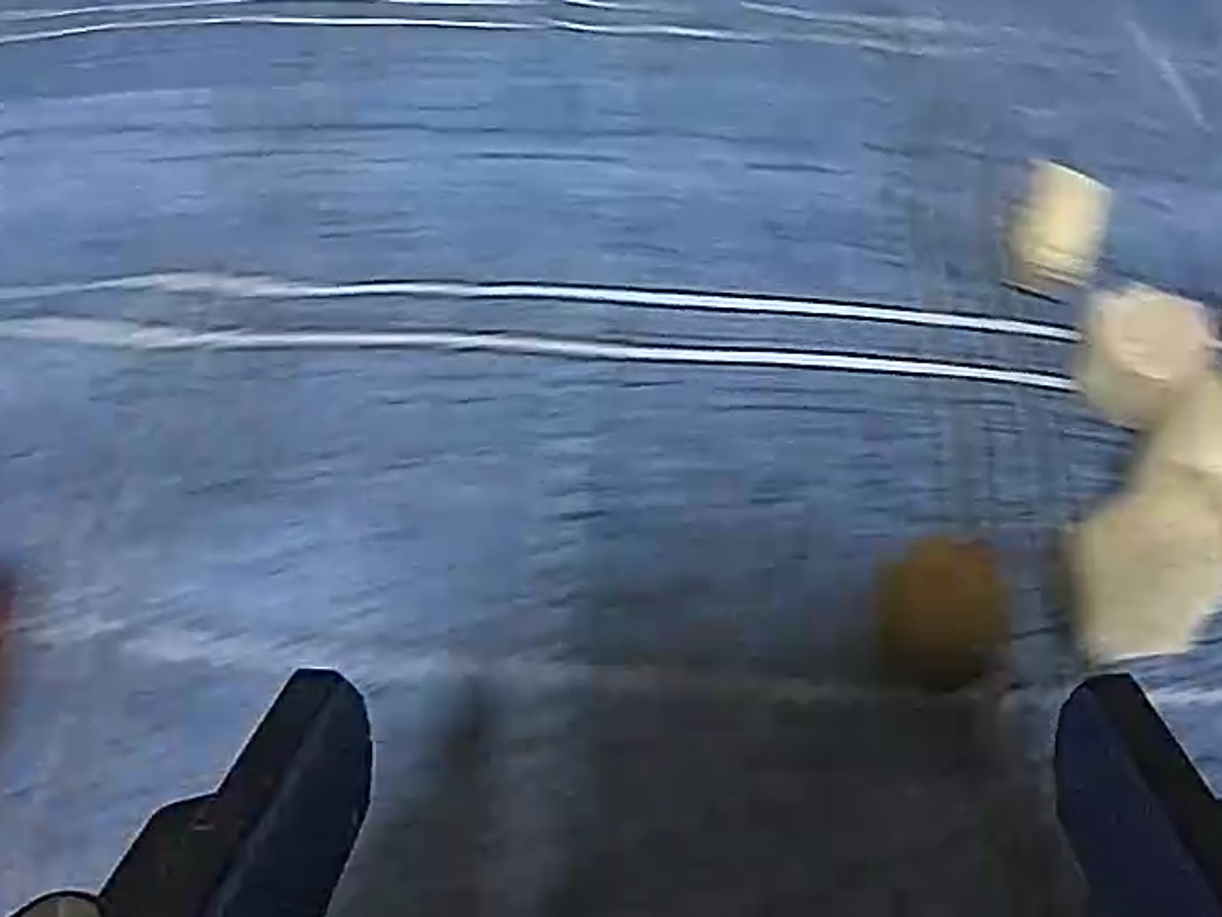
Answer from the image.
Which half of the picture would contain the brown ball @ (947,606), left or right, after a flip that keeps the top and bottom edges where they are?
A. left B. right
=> A
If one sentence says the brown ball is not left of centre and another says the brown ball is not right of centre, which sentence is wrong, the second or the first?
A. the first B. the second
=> B
